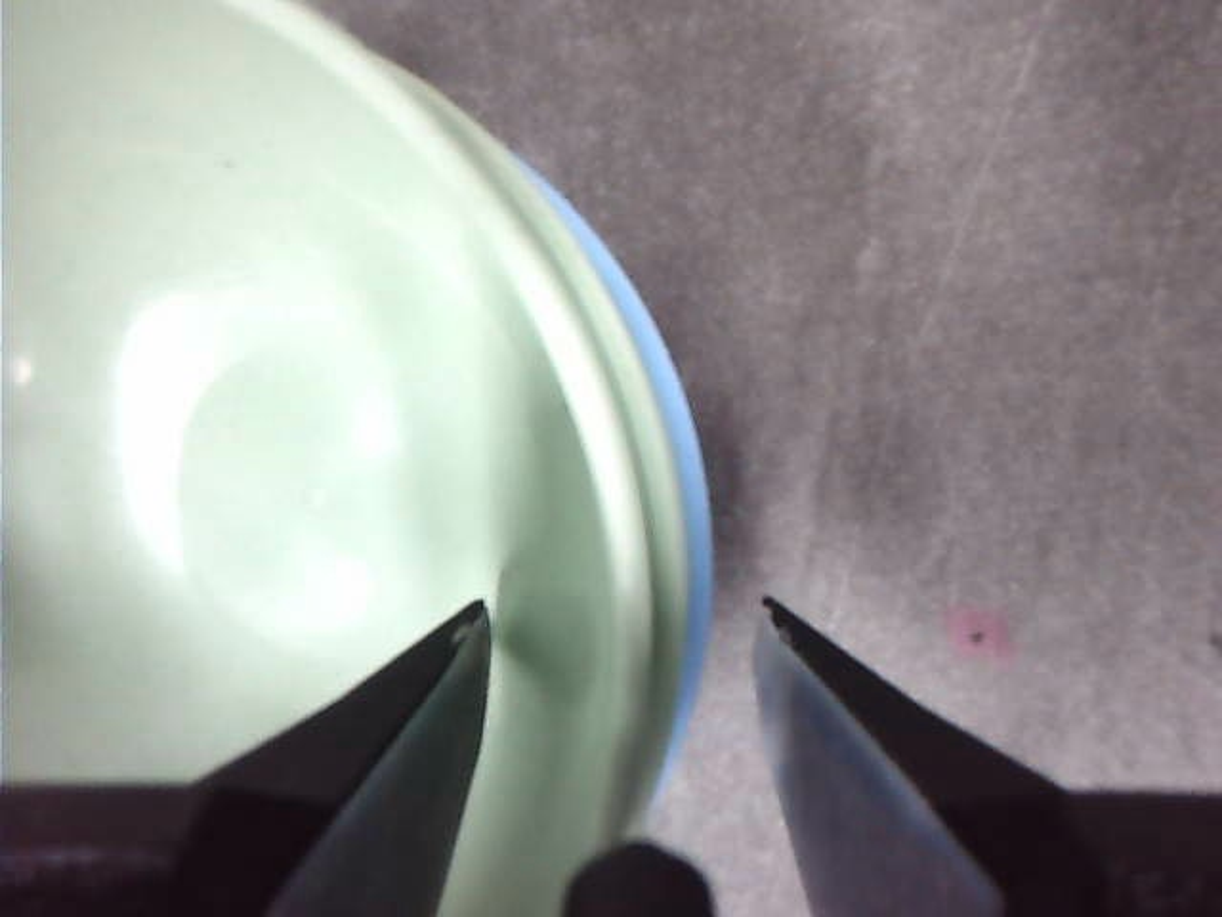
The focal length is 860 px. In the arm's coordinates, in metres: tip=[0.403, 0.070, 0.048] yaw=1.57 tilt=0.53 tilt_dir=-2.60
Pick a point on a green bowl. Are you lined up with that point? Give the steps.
Green bowl: pixel (329, 400)
Where the gripper would land: (625, 622)
Gap right in the picture ≈ -0.056 m
Gap up in the picture ≈ 0.037 m
Picture right, in the arm's axes = (cos(yaw), sin(yaw)) = (cos(1.57), sin(1.57)) = (0.001, 1.000)
Picture up, in the arm's axes = (-sin(yaw), cos(yaw)) = (-1.000, 0.001)
Move = gap right × picture right + gap up × picture up = -0.056 × (0.001, 1.000) + 0.037 × (-1.000, 0.001) = (-0.037, -0.056) m
New position = tip + move = (0.403, 0.070) + (-0.037, -0.056) = (0.366, 0.014) m
Distance to move = √((-0.037)² + (-0.056)²) = 0.067 m
Lined up (within 0.02 m)? 0.067 ≥ 0.02, so no
